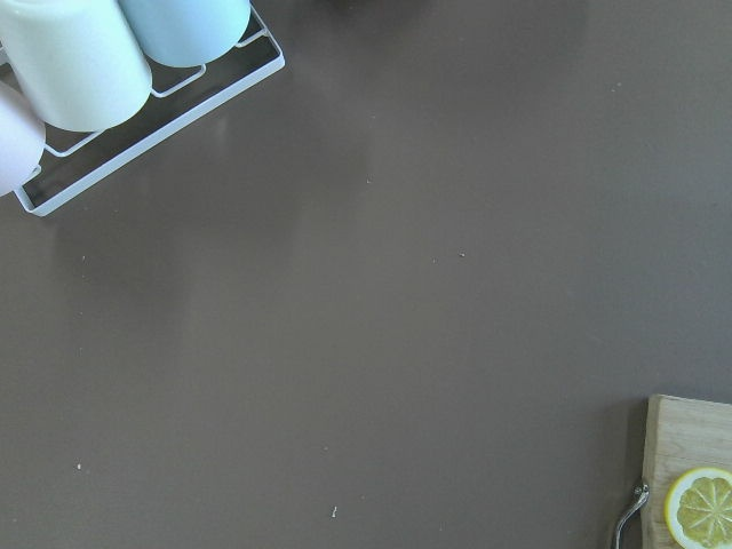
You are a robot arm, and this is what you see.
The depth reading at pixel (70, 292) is 15.8 in.
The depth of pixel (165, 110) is 16.3 in.
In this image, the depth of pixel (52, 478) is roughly 15.1 in.
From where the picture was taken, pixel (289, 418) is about 15.2 in away.
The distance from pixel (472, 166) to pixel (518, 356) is 5.8 in.
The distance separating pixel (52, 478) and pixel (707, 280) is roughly 19.8 in.
